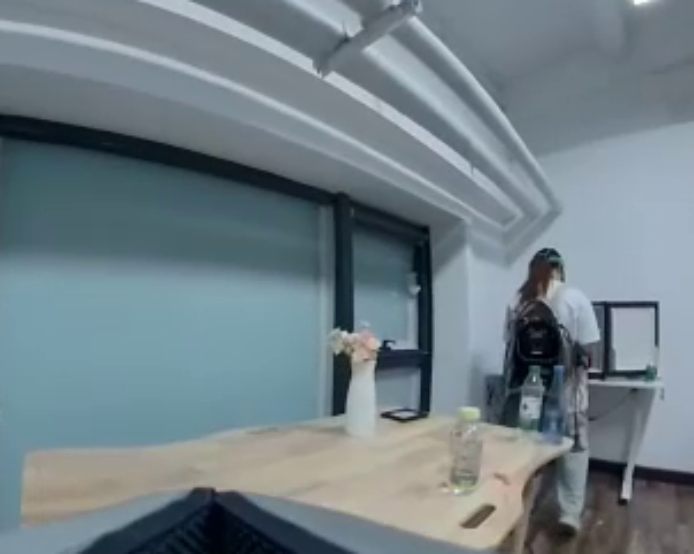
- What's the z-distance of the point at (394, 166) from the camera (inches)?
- Maybe 74.5 inches.
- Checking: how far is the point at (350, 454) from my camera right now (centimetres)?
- Its depth is about 87.9 centimetres.
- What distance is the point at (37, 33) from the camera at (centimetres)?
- Approximately 63.0 centimetres.
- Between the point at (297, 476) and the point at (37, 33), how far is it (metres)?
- Looks like 1.364 metres.
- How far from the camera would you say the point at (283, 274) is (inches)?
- It's 65.3 inches away.
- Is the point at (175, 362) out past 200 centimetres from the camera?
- no
